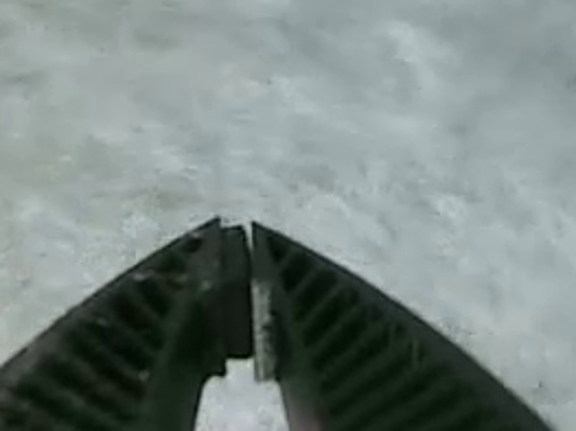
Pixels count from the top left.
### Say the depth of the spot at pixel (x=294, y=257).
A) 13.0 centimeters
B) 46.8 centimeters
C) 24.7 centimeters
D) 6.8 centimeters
A)

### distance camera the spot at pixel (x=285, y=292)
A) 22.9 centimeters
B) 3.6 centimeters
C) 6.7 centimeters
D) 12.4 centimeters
D)

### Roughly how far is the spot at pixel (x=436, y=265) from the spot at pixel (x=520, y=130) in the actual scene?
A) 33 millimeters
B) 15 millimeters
A)

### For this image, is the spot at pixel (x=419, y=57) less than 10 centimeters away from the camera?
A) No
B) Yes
A)

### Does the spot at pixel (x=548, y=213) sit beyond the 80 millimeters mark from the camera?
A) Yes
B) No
A)

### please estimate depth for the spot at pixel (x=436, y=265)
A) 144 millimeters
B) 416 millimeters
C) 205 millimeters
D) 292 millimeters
C)

